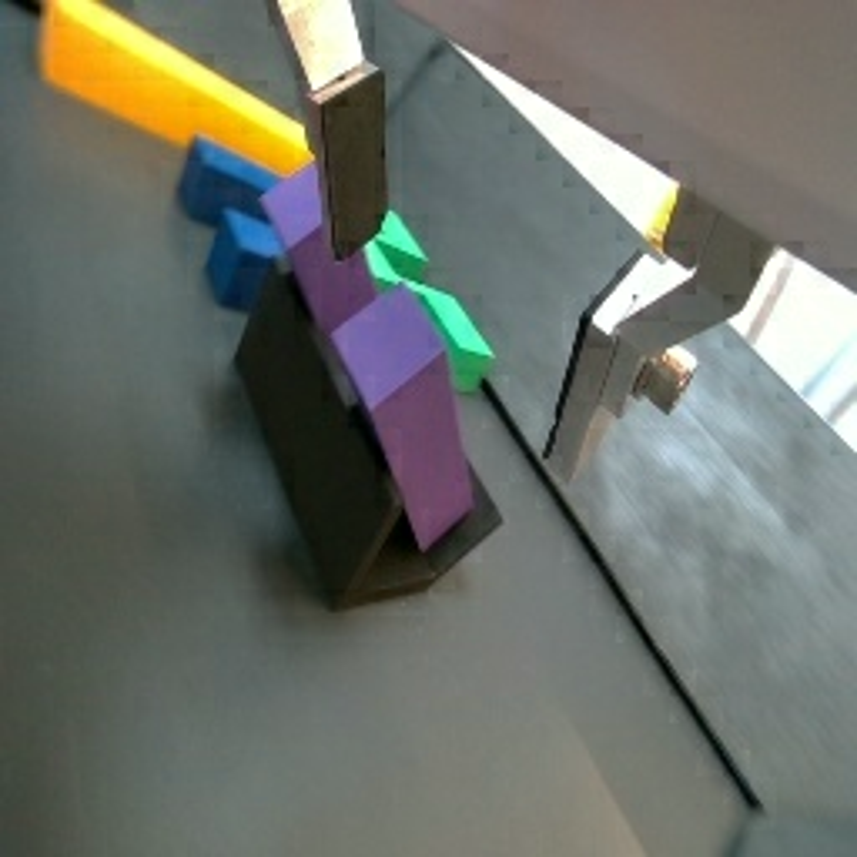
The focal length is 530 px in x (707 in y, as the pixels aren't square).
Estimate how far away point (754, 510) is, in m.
0.374
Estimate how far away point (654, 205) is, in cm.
57.2
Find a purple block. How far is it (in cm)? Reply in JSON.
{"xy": [393, 359], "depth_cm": 17.4}
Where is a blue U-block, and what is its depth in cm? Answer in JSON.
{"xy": [215, 179], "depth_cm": 32.2}
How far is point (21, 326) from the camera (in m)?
0.201
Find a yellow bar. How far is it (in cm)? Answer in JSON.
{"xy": [92, 51], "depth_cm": 32.5}
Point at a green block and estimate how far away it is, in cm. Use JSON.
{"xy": [400, 246], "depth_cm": 44.6}
